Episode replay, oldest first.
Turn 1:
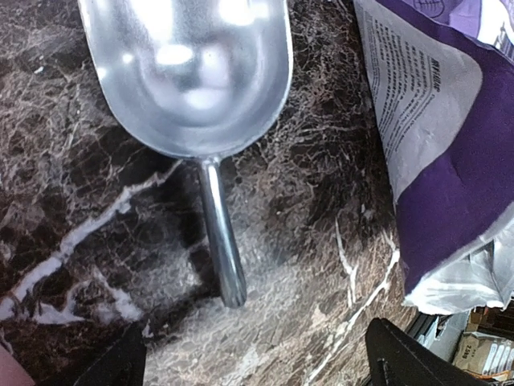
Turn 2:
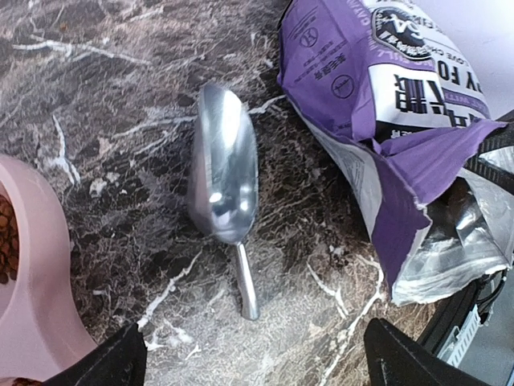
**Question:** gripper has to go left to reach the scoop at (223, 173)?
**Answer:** yes

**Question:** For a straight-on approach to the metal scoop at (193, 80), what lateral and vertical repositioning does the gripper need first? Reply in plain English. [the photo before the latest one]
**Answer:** The lateral and vertical move bringing the gripper in line with the metal scoop at (193, 80) is 2.5 centimeters to the left and 8.7 centimeters up.

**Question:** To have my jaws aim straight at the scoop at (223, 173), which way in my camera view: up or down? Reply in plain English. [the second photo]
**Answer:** For pointing at the scoop at (223, 173), the required shift in the wrist image is up.

